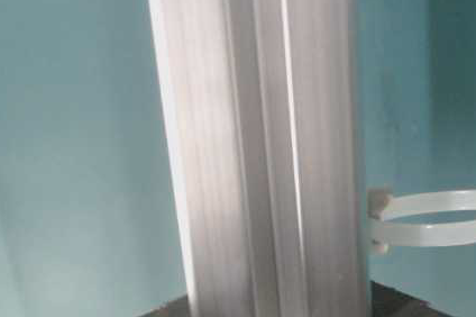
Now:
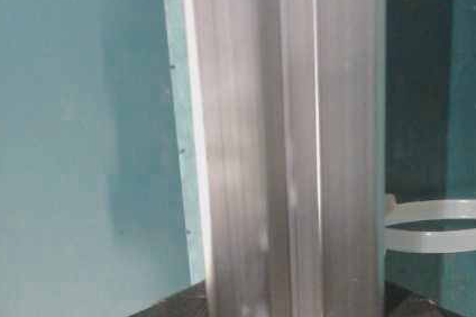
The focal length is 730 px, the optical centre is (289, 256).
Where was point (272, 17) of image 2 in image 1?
out of view
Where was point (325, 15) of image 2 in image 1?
out of view
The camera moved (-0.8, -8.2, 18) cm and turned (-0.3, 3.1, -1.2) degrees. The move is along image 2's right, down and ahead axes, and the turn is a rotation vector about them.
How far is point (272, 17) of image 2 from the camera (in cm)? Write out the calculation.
Same point in image 1: out of view, so can't triangulate
Estimated depth ≈ 10.7 cm
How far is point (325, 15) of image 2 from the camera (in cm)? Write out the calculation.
Same point in image 1: out of view, so can't triangulate
Estimated depth ≈ 10.6 cm
